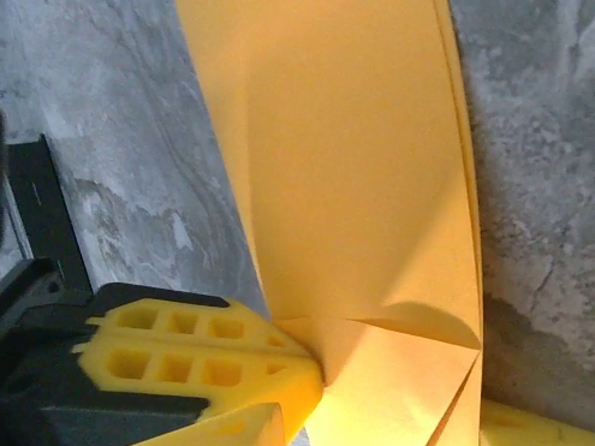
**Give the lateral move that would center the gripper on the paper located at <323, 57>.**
1.0 centimetres to the left

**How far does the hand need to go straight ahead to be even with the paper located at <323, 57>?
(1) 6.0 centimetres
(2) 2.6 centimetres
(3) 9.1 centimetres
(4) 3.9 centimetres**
4

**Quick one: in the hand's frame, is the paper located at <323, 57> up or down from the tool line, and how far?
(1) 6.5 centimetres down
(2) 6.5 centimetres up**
2

